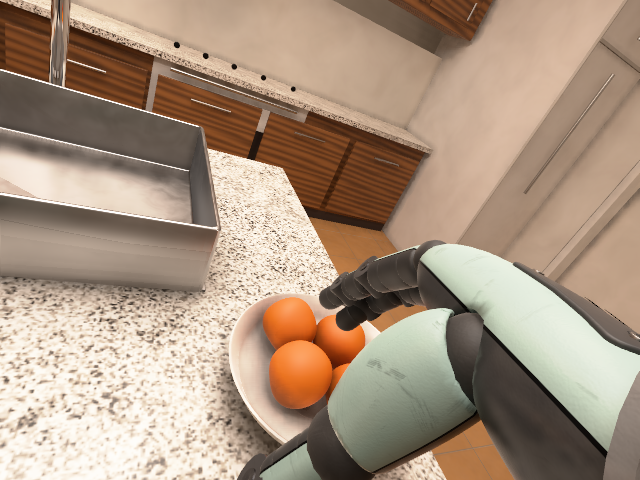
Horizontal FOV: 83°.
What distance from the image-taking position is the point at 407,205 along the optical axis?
11.095ft

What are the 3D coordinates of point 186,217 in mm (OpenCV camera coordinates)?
(-280, -47, 759)

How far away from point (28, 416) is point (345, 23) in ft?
10.331

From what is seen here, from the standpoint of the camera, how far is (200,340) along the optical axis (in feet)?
1.733

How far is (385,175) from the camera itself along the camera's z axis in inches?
126.09

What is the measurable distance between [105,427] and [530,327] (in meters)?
0.459

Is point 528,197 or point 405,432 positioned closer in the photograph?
point 405,432

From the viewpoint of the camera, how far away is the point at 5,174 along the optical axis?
64.7cm

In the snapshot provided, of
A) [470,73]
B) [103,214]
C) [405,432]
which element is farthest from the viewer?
[470,73]

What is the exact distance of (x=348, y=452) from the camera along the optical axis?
3.13 inches

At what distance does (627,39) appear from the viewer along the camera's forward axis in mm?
2181

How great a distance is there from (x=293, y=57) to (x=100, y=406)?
116.61 inches

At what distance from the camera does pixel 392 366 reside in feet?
0.247

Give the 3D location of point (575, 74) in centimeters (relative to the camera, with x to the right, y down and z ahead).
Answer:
(154.8, -100.3, 219.6)

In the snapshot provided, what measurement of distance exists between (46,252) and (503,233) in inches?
119.82

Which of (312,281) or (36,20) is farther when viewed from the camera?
(36,20)

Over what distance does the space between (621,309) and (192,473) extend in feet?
9.749

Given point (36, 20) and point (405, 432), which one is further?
point (36, 20)

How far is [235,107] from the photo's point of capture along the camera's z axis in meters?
2.482

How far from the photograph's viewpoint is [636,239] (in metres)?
2.409

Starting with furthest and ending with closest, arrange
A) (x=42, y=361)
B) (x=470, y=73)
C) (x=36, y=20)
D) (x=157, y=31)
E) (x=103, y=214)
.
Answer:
(x=470, y=73) > (x=157, y=31) > (x=36, y=20) > (x=103, y=214) > (x=42, y=361)

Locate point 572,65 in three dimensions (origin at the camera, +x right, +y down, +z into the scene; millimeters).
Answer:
(1556, -1076, 2234)

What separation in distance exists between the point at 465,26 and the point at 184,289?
3.182 metres
